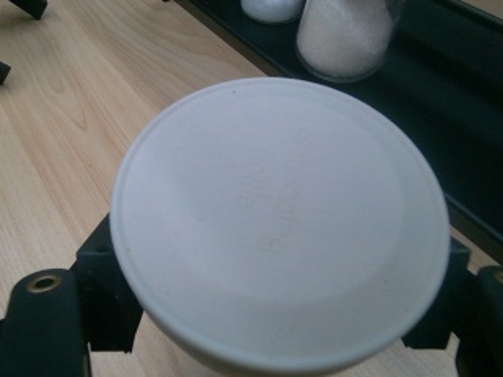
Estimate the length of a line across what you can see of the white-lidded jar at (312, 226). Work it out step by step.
Real size ≈ 6.8 cm
Edges: (112, 226), (448, 226)
Size in the image = 448 - 112 = 336 px
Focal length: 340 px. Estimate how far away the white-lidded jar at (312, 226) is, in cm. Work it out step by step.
Depth = focal length × real size / size in the image = 340 × 6.8 / 336 = 6.9 cm
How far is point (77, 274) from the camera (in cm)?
7.3
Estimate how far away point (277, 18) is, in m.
0.279
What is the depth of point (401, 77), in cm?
25.1
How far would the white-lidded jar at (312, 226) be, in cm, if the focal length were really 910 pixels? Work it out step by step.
Depth = focal length × real size / size in the image = 910 × 6.8 / 336 = 18.4 cm
